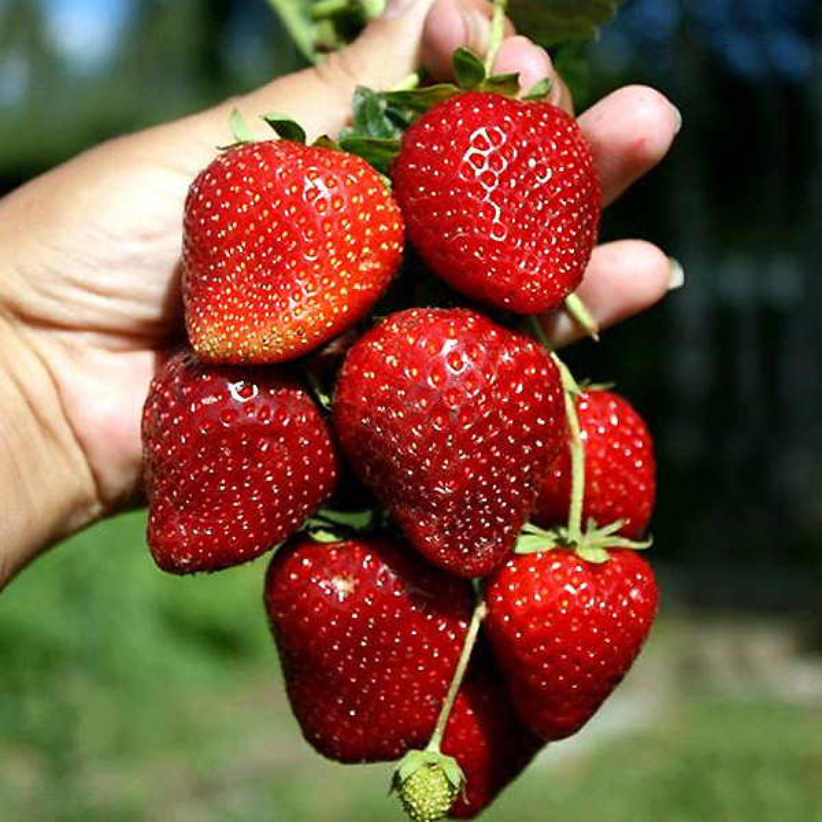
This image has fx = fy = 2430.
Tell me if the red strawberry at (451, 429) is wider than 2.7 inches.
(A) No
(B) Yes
(A)
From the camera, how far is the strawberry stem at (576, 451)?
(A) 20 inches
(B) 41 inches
(A)
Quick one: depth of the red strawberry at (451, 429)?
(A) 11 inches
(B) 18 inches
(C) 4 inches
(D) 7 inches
(B)
